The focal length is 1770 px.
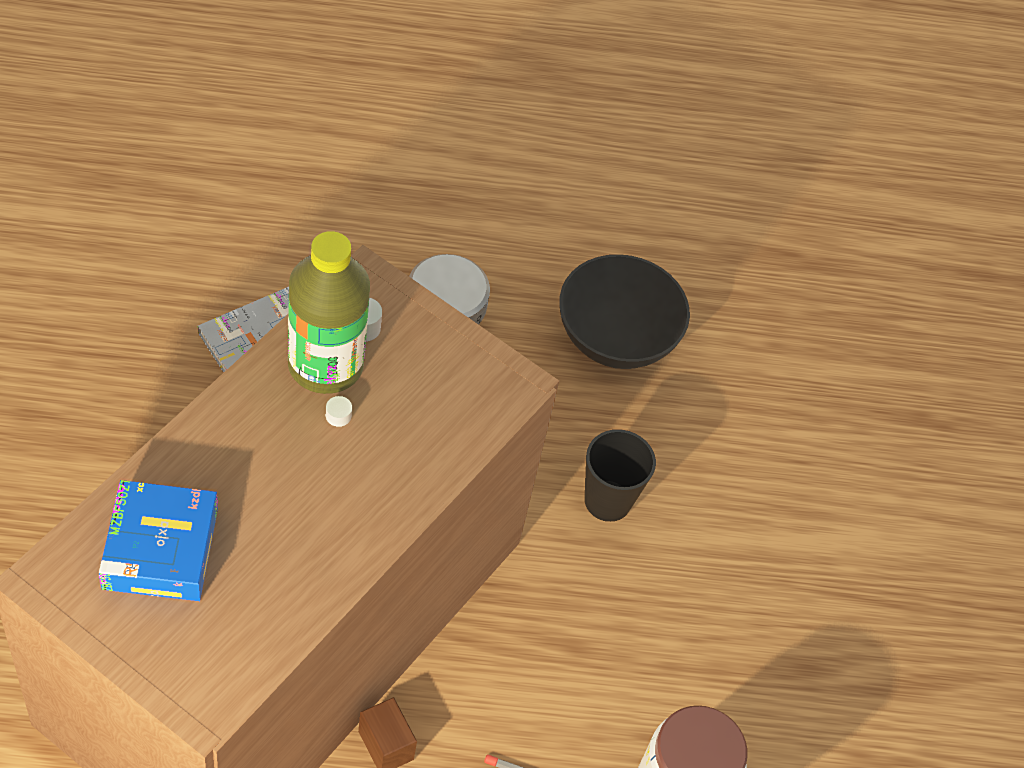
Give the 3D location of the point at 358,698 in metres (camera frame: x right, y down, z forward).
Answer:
(-0.133, 0.272, 1.531)

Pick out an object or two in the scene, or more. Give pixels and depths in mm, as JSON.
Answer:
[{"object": "block", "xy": [387, 735], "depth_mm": 1534}, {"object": "bottle", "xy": [328, 316], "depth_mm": 1363}]

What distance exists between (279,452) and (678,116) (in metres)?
0.810

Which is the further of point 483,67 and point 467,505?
point 483,67

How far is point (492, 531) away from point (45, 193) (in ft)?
2.125

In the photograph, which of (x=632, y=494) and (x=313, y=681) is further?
(x=632, y=494)

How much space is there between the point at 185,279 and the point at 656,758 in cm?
71.7

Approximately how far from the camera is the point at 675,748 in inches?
57.75

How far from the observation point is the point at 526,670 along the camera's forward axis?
1632 mm

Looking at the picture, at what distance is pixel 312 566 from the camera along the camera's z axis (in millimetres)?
1364

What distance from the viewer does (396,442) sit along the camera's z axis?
4.706 ft

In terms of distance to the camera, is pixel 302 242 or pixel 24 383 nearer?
pixel 24 383

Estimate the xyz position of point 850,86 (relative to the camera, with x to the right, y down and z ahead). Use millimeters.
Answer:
(400, -351, 2094)

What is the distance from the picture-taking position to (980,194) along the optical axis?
202.3cm

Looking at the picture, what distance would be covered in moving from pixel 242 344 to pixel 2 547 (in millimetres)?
310

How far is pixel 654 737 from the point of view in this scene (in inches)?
58.66

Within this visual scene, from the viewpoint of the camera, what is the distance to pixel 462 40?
6.770 feet

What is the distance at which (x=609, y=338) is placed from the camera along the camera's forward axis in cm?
184.6
